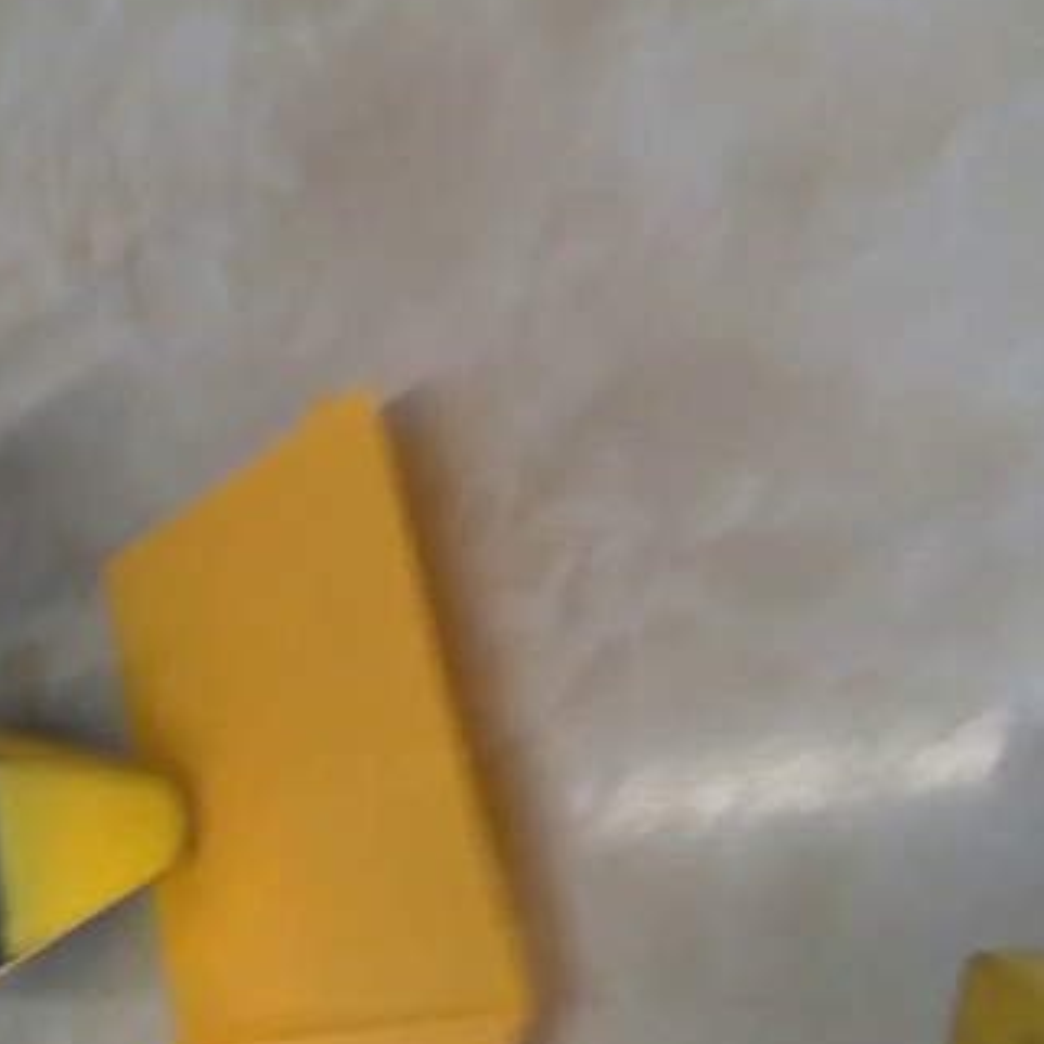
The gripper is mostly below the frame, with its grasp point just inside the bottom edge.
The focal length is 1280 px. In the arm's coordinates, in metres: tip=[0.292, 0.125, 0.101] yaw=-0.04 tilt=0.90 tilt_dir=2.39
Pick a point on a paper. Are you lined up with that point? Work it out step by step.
Paper: pixel (323, 717)
Where the gripper would land, going straight down: (939, 858)
Offset right in the picture ≈ -0.104 m
Offset up in the picture ≈ 0.015 m
Picture right, in the arm's axes = (cos(yaw), sin(yaw)) = (cos(-0.04), sin(-0.04)) = (0.999, -0.040)
Picture up, in the arm's axes = (-sin(yaw), cos(yaw)) = (0.040, 0.999)
Move = offset right × picture right + offset up × picture up = -0.104 × (0.999, -0.040) + 0.015 × (0.040, 0.999) = (-0.103, 0.019) m
Target = tip + move = (0.292, 0.125) + (-0.103, 0.019) = (0.189, 0.144) m
Length of the move = √((-0.103)² + 0.019²) = 0.105 m
Lined up (within 0.02 m)? 0.105 ≥ 0.02, so no
